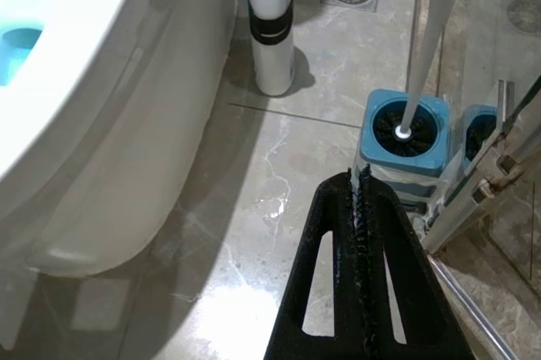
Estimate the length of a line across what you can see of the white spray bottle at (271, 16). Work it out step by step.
Physical size: about 5.7 cm
Edge pixels: (249, 16), (292, 16)
Apparent size = 292 - 249 = 43 px
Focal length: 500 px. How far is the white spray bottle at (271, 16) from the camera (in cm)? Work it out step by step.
Distance = focal length * physical size / apparent size = 500 * 5.7 / 43 = 66.3 cm
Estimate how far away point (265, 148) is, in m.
0.779
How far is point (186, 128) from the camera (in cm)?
70.8
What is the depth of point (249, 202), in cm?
74.7
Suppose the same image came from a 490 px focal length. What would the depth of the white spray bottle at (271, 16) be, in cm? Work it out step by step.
Distance = focal length * physical size / apparent size = 490 * 5.7 / 43 = 65.0 cm
